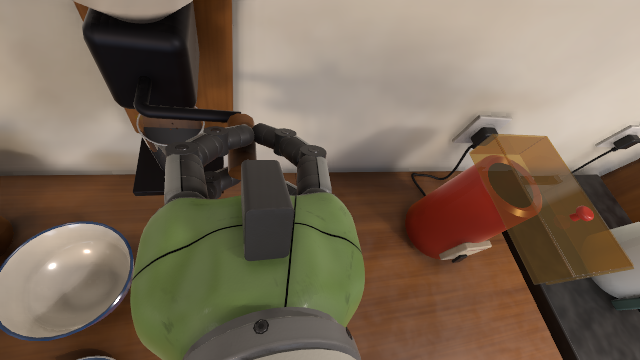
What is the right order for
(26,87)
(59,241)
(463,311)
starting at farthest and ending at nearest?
(463,311) → (59,241) → (26,87)

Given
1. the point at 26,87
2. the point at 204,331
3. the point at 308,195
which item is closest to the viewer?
the point at 204,331

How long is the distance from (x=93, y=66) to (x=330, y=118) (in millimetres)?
326

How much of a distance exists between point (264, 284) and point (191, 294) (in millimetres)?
23

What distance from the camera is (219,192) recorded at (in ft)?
0.687

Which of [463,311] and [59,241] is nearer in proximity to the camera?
[59,241]

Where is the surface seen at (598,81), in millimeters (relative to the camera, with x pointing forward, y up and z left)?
(513, 182, -515)

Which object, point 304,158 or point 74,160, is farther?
point 74,160

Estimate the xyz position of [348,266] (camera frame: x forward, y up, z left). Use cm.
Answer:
(11.2, -3.5, -1.2)

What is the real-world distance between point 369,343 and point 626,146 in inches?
32.79

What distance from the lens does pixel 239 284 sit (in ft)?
0.275

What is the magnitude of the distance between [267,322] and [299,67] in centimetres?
35.9

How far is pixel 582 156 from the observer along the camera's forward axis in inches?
32.16

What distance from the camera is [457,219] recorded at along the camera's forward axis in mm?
489

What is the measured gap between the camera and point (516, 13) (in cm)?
35.9

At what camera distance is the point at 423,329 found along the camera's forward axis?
20.50 inches

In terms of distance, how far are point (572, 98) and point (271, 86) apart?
58.8 cm

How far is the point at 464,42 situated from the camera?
386 millimetres

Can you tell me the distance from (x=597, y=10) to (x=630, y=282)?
60.5 centimetres

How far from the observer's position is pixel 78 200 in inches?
18.84

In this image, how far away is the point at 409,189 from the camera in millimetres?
679

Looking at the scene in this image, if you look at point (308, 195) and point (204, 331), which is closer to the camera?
point (204, 331)

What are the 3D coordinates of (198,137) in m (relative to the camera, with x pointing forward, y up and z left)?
(0.173, 0.026, 0.076)
